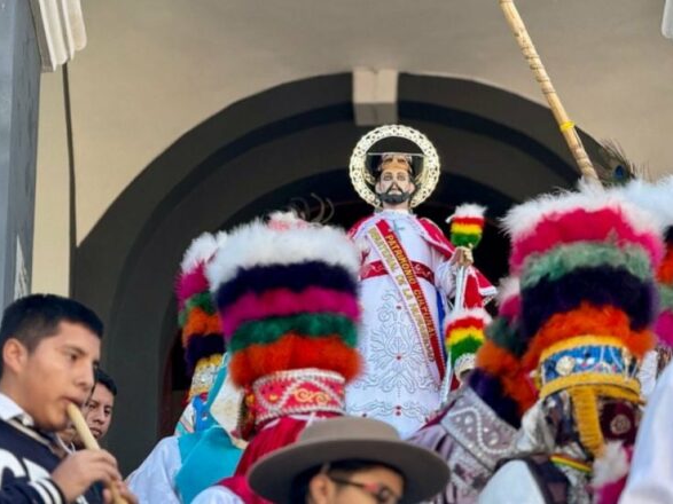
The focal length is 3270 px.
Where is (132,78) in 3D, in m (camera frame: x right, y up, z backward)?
(-1.07, 0.91, -17.19)

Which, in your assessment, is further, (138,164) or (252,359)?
(138,164)

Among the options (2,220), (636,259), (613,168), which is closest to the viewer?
(636,259)

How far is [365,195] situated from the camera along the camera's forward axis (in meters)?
14.1

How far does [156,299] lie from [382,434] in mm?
9930

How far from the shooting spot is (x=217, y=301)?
31.6ft

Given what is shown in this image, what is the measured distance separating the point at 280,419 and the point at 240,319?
0.55 metres

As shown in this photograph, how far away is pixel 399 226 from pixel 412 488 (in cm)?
588

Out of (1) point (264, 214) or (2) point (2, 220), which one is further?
(1) point (264, 214)

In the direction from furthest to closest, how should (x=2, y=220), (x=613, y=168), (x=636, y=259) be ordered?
1. (x=613, y=168)
2. (x=2, y=220)
3. (x=636, y=259)

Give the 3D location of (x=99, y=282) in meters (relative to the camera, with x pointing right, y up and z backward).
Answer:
(-1.25, -0.16, -17.24)

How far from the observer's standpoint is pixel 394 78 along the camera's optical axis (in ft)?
57.6

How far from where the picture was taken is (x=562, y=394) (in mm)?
7814

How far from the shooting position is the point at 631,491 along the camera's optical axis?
652 centimetres

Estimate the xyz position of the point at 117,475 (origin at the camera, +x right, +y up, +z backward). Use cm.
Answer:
(-52, -54, -784)

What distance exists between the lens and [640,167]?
17.3m

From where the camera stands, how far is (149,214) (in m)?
17.4

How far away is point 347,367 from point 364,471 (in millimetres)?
1802

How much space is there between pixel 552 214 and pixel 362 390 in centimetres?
429

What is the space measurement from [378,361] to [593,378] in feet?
16.2

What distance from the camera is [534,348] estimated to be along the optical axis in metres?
8.10

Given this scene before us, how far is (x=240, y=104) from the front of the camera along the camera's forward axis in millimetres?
17631

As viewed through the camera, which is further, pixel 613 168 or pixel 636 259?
pixel 613 168
